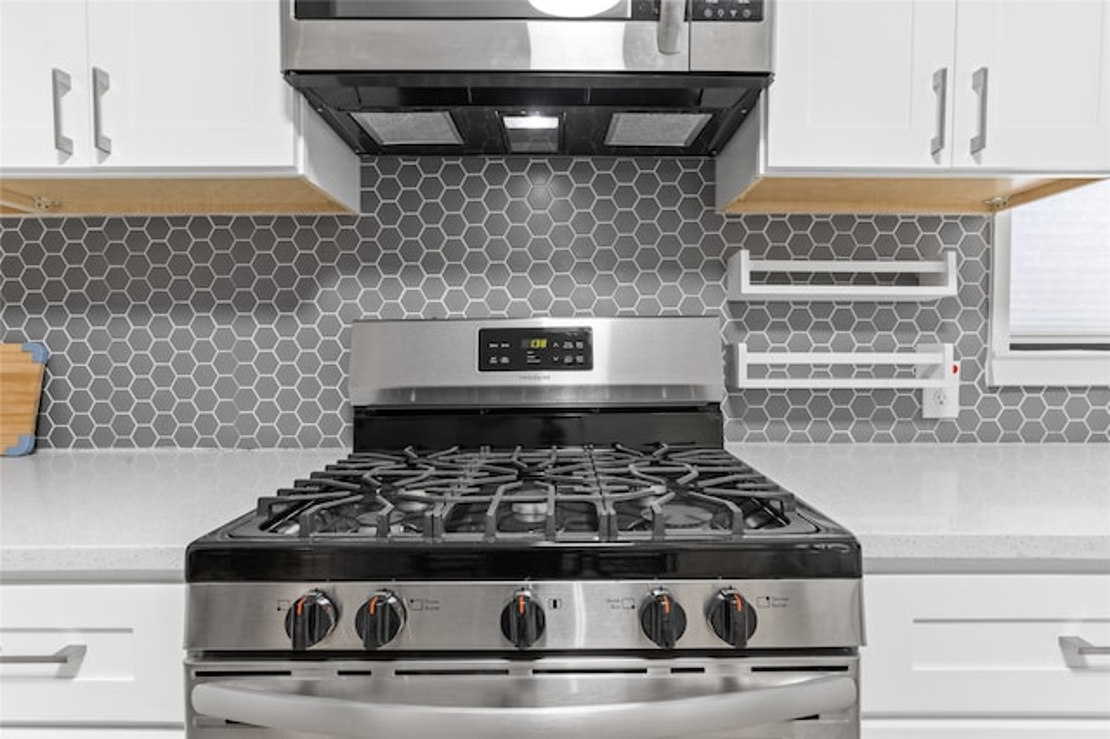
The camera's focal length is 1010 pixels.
- the stainless steel appliance panel at pixel 561,606 tip-to-tip length (cm): 77
- the oven vent slot at pixel 448,672 measured length (cm): 13
- max dimension of the range control panel at pixel 535,349 (cm): 19
